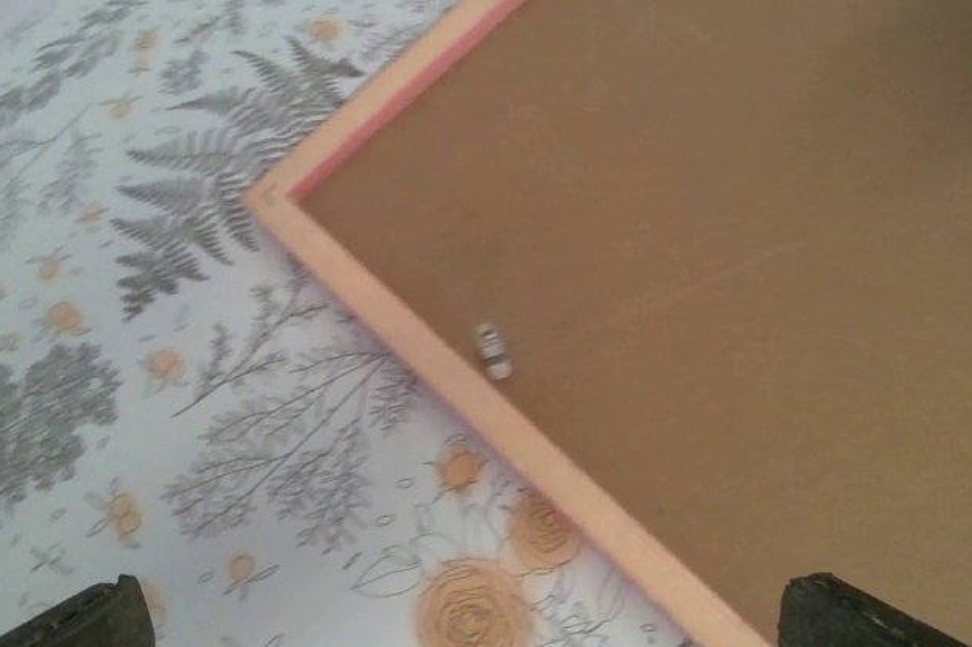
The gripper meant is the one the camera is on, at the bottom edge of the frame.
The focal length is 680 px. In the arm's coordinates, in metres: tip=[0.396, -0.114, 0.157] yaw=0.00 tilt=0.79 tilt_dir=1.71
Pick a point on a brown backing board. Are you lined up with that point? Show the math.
Brown backing board: pixel (754, 201)
Going straight down, the gripper lands at: (521, 613)
Offset right in the image ≈ 0.095 m
Offset up in the image ≈ 0.147 m
Image right, in the arm's axes = (cos(yaw), sin(yaw)) = (cos(0.00), sin(0.00)) = (1.000, 0.000)
Image up, in the arm's axes = (-sin(yaw), cos(yaw)) = (0.000, 1.000)
Move = offset right · image right + offset up · image up = 0.095 · (1.000, 0.000) + 0.147 · (0.000, 1.000) = (0.095, 0.147) m
Goal = tip + move = (0.396, -0.114) + (0.095, 0.147) = (0.491, 0.033) m
Distance to move = √(0.095² + 0.147²) = 0.175 m
Lined up (within 0.02 m)? 0.175 ≥ 0.02, so no
